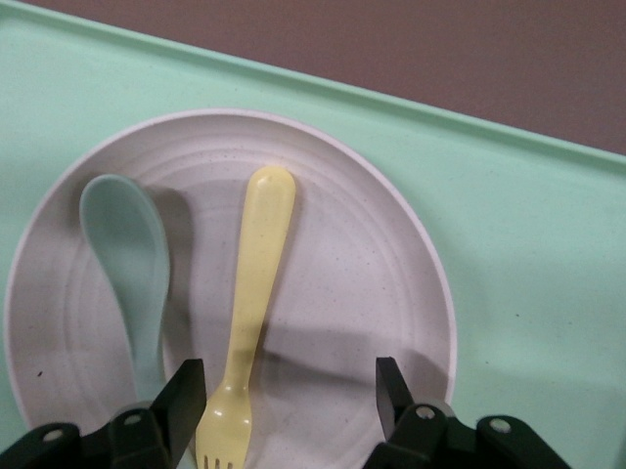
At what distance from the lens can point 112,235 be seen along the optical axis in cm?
16.9

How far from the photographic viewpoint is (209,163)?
0.567 ft

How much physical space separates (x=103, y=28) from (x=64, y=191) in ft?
0.268

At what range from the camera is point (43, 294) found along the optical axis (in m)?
0.175

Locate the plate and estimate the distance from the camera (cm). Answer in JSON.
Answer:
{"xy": [373, 284], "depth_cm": 17.1}

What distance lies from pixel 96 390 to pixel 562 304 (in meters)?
0.223

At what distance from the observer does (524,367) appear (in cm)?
16.9

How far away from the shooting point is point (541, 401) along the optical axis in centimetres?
16.9

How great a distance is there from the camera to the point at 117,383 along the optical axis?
185 mm

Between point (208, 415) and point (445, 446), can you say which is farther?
point (208, 415)

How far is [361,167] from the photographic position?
0.150 meters

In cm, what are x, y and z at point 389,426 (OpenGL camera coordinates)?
(2.5, -6.4, -12.7)

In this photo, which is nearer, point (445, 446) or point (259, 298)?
point (445, 446)

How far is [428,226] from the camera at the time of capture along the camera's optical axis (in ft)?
0.561

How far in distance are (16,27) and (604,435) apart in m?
0.340

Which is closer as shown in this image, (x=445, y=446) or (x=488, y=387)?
(x=445, y=446)

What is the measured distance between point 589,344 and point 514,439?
98 mm

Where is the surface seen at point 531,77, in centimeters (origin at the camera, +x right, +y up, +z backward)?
(9.5, 6.9, -16.4)

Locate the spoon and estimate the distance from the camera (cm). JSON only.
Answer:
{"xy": [122, 254], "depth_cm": 17.2}
